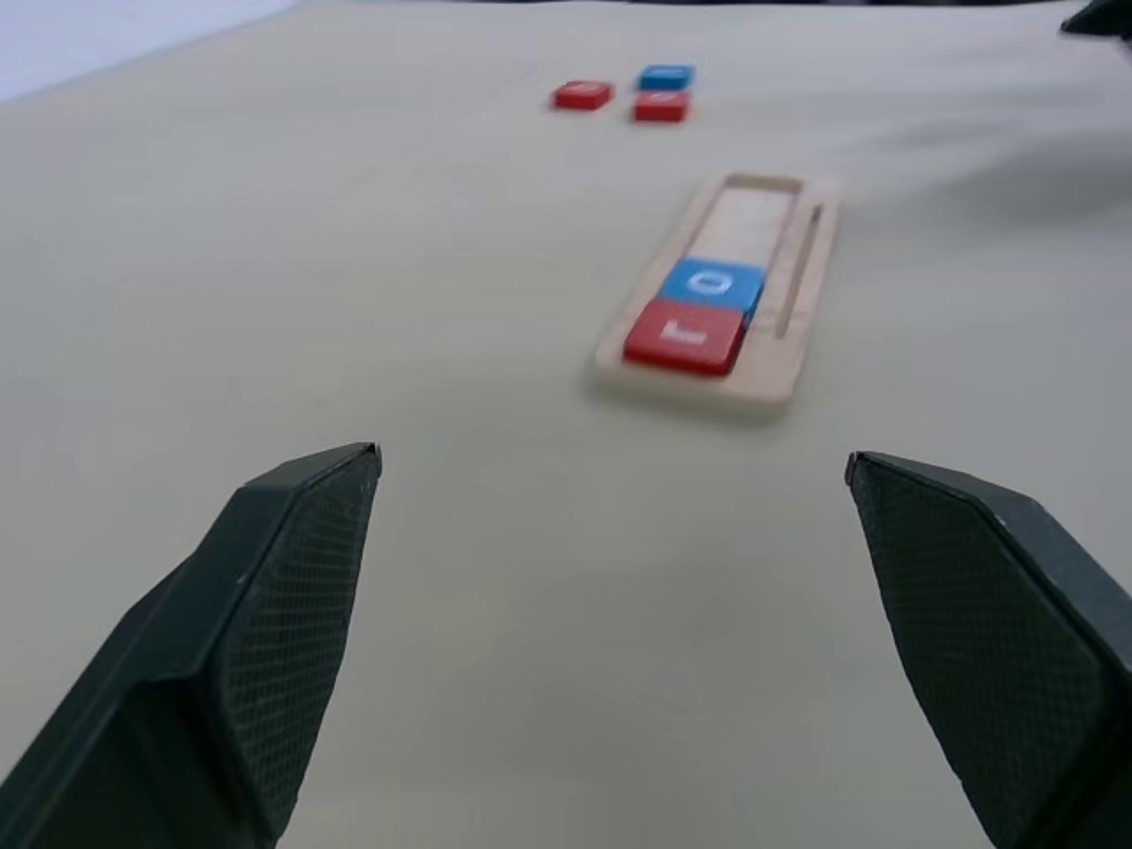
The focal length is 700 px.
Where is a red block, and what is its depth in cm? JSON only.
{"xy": [685, 336], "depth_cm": 19.7}
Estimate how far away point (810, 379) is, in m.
0.197
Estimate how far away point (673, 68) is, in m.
0.439
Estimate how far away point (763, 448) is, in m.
0.175
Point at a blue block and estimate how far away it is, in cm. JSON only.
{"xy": [697, 282], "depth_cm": 22.0}
